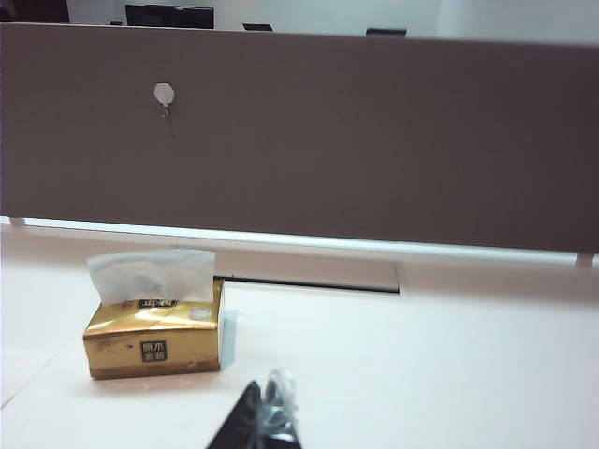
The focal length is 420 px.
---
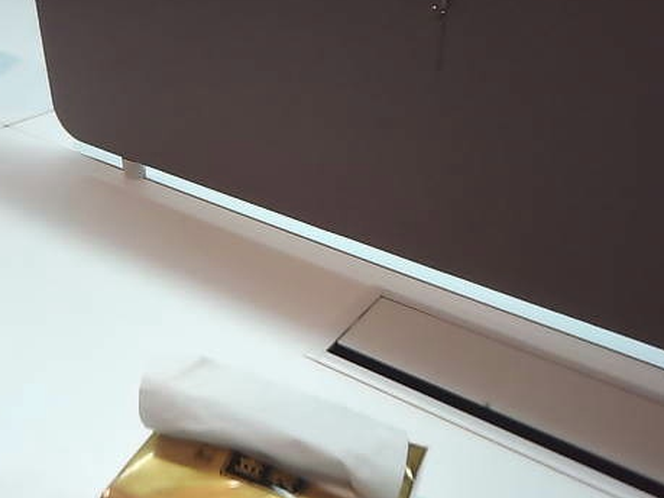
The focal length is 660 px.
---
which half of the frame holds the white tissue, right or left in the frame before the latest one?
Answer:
Left
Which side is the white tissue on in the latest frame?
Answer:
Left
